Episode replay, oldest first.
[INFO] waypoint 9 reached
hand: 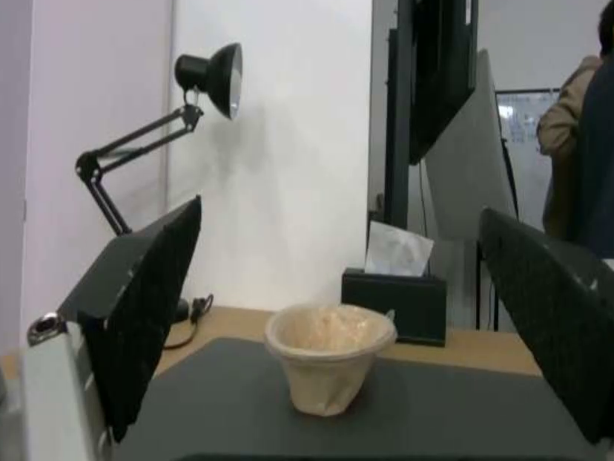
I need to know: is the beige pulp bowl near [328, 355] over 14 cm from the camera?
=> yes
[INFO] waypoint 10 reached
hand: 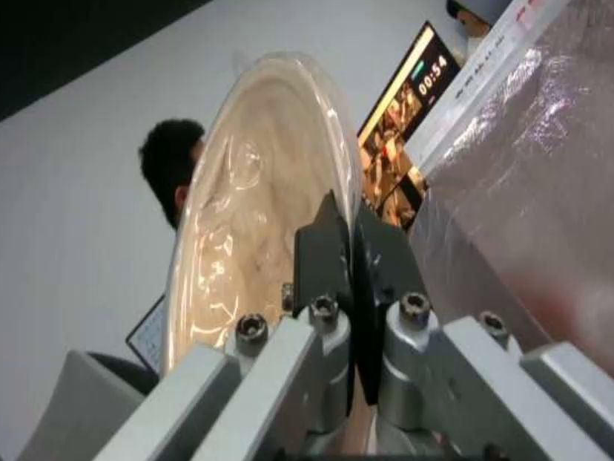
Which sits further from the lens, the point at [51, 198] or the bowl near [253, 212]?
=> the point at [51, 198]
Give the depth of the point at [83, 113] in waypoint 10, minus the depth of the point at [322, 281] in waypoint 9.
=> 202.5 cm
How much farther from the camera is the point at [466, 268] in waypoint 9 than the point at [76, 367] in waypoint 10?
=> 172.0 cm
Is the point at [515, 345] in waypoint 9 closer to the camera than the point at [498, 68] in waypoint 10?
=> no
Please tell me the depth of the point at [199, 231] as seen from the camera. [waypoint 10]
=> approximately 21.6 cm
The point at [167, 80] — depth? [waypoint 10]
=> approximately 323.5 cm
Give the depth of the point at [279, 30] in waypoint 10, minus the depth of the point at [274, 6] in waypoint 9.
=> 292.0 cm
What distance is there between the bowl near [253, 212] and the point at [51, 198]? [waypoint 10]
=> approximately 304.8 cm
